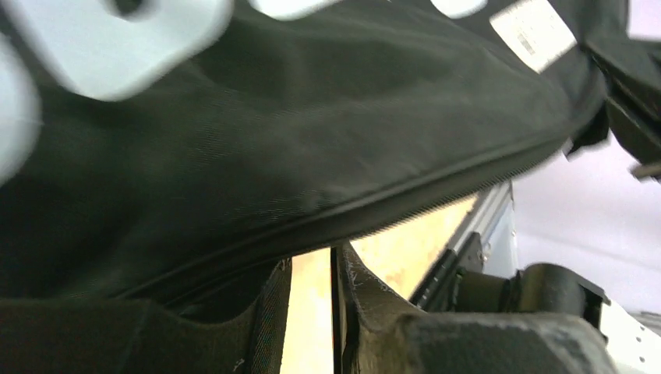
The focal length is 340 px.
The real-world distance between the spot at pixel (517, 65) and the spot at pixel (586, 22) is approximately 8 centimetres.
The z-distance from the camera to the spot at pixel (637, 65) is 19 centimetres.
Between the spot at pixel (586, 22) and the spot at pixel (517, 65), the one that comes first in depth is the spot at pixel (517, 65).
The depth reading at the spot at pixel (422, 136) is 13 centimetres.
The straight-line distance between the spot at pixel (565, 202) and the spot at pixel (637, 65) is 47 centimetres.
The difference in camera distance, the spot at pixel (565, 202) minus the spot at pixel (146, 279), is 49 centimetres.
